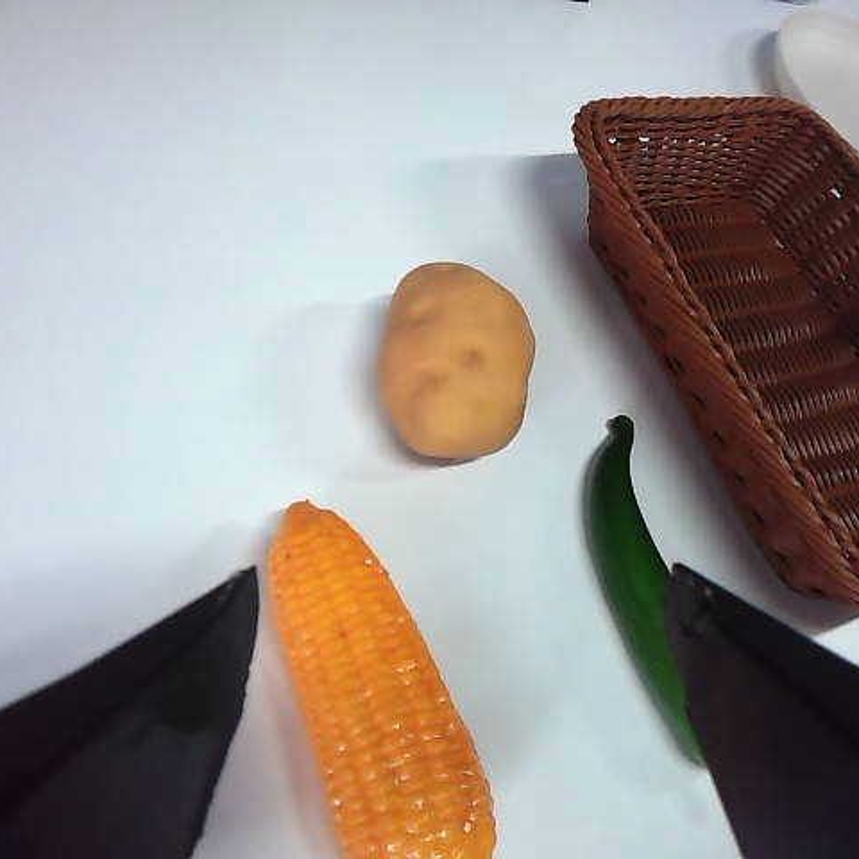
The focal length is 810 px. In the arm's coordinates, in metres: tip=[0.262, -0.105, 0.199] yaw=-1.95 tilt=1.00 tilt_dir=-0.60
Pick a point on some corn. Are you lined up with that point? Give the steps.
Corn: pixel (380, 688)
Going straight down, the gripper lands at: (316, 773)
Offset right in the image: about 0.014 m
Offset up in the image: about 0.022 m
Image right, in the arm's axes = (cos(yaw), sin(yaw)) = (cos(-1.95), sin(-1.95)) = (-0.370, -0.929)
Image up, in the arm's axes = (-sin(yaw), cos(yaw)) = (0.929, -0.370)
Move = offset right * image right + offset up * image up = 0.014 * (-0.370, -0.929) + 0.022 * (0.929, -0.370) = (0.015, -0.021) m
Target = tip + move = (0.262, -0.105) + (0.015, -0.021) = (0.277, -0.126) m
Length of the move = sqrt(0.015^2 + (-0.021)^2) = 0.026 m
Lined up (within 0.02 m)? 0.026 >= 0.02, so no
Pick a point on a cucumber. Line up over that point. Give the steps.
Cucumber: pixel (637, 580)
Going straight down, the gripper lands at: (316, 773)
Offset right in the image: about 0.126 m
Offset up in the image: about 0.085 m
Image right, in the arm's axes = (cos(yaw), sin(yaw)) = (cos(-1.95), sin(-1.95)) = (-0.370, -0.929)
Image up, in the arm's axes = (-sin(yaw), cos(yaw)) = (0.929, -0.370)
Move = offset right * image right + offset up * image up = 0.126 * (-0.370, -0.929) + 0.085 * (0.929, -0.370) = (0.032, -0.149) m
Target = tip + move = (0.262, -0.105) + (0.032, -0.149) = (0.294, -0.254) m
Length of the move = sqrt(0.032^2 + (-0.149)^2) = 0.152 m
Lined up to begin with (within 0.02 m)? 0.152 >= 0.02, so no
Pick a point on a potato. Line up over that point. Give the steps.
Potato: pixel (453, 358)
Going straight down, the gripper lands at: (316, 773)
Offset right in the image: about 0.033 m
Offset up in the image: about 0.143 m
Image right, in the arm's axes = (cos(yaw), sin(yaw)) = (cos(-1.95), sin(-1.95)) = (-0.370, -0.929)
Image up, in the arm's axes = (-sin(yaw), cos(yaw)) = (0.929, -0.370)
Move = offset right * image right + offset up * image up = 0.033 * (-0.370, -0.929) + 0.143 * (0.929, -0.370) = (0.121, -0.084) m
Target = tip + move = (0.262, -0.105) + (0.121, -0.084) = (0.383, -0.189) m
Length of the move = sqrt(0.121^2 + (-0.084)^2) = 0.147 m
Lined up to begin with (within 0.02 m)? 0.147 >= 0.02, so no
